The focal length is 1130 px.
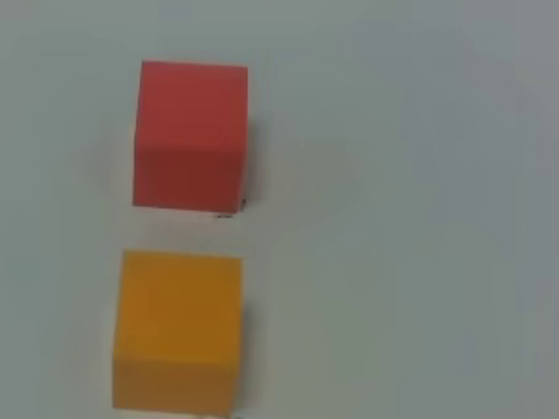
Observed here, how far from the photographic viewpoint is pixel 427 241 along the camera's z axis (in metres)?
0.45

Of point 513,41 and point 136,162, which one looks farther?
point 513,41

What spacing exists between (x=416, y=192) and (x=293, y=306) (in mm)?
74

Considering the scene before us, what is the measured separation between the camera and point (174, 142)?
407 millimetres

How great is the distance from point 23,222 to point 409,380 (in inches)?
6.10

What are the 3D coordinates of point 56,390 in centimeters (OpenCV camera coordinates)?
(-7.7, 6.3, 38.9)

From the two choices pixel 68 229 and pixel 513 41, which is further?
pixel 513 41

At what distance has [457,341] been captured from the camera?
1.383 ft

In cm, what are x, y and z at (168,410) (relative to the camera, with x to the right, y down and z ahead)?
(-3.8, 6.9, 38.8)

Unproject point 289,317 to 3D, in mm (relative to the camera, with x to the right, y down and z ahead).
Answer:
(4, 40, 418)

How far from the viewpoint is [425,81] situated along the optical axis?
494 mm

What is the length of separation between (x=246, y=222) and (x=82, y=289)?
0.07 m

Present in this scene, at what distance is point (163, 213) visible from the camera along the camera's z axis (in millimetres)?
438

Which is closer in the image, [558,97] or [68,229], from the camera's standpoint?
[68,229]

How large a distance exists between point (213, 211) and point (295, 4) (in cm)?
12.1

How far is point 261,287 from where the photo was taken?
1.393ft

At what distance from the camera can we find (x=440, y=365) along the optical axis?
1.362ft

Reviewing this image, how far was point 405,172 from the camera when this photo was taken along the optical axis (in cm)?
46.4

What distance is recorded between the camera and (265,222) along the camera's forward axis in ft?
1.45

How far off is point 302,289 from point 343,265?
0.77 inches

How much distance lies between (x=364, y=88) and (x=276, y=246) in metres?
0.09
